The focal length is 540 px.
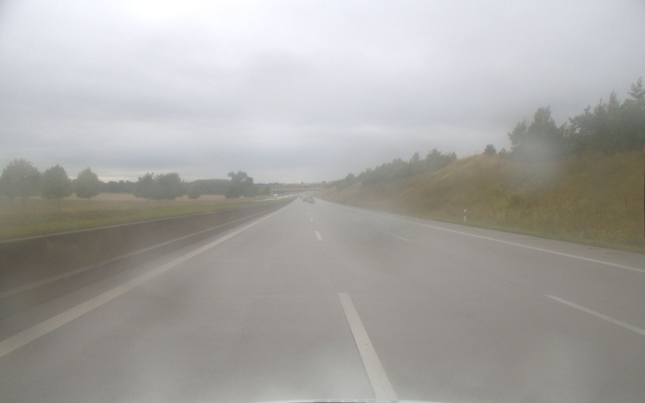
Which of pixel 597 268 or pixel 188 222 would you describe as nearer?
pixel 597 268

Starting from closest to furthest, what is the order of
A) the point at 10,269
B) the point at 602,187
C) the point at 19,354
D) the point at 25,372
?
the point at 25,372 → the point at 19,354 → the point at 10,269 → the point at 602,187

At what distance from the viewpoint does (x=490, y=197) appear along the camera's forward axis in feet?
166

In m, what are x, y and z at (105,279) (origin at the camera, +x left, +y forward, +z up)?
(4.13, 10.07, -1.44)

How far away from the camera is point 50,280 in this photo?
8.11m

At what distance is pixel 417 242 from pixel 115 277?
12.0m

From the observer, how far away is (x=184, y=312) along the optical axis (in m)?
7.34

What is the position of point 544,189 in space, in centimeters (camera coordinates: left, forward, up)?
(-1716, 4289, 68)

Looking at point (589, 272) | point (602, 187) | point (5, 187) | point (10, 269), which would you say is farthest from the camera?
point (5, 187)

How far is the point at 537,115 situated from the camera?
216 feet

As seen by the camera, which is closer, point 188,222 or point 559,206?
point 188,222

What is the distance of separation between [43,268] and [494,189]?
51.2 m

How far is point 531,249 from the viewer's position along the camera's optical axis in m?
17.9

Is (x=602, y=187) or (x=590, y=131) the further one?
(x=590, y=131)

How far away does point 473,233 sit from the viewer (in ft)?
83.6

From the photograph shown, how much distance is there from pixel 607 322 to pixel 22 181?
76675 millimetres

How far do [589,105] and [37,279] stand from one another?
55.5 metres

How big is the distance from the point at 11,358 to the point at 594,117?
178ft

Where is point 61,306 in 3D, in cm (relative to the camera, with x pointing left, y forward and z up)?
(396, 807, -153)

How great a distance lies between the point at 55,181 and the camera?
79023mm

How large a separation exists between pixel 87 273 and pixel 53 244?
4.18ft

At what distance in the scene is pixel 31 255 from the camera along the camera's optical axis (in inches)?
301

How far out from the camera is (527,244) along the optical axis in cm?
1957
